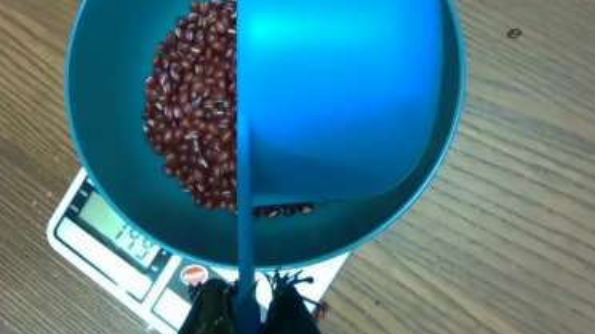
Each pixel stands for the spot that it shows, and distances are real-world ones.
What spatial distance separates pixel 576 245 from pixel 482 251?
0.167 ft

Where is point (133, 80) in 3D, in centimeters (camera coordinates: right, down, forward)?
(-8.5, -4.5, 26.1)

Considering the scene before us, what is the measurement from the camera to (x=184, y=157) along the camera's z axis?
0.856ft

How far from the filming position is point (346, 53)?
0.310 ft

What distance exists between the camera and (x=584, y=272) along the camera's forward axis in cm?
29.8

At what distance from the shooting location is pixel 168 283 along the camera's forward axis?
0.958ft

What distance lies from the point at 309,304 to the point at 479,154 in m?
0.129

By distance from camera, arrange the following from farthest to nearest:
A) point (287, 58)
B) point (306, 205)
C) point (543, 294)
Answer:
point (543, 294), point (306, 205), point (287, 58)

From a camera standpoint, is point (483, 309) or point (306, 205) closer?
point (306, 205)

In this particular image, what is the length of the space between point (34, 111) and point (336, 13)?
0.951 feet

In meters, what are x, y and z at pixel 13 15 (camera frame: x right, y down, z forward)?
(-0.192, -0.102, 0.330)

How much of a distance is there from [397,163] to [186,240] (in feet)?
0.441

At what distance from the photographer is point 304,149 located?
0.327ft

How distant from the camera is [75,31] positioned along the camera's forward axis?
218 mm

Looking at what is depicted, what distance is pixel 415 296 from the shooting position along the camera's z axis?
11.86 inches

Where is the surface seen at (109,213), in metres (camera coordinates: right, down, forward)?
(-0.109, 0.027, 0.297)

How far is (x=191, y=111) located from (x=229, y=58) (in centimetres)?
3.4

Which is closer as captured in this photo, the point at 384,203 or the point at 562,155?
the point at 384,203

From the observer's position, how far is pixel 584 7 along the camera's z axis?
311 millimetres

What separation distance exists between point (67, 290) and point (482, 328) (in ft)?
0.786

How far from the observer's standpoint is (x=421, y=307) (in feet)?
0.987

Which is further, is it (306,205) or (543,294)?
(543,294)

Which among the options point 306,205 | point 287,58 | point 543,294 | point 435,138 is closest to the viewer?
point 287,58
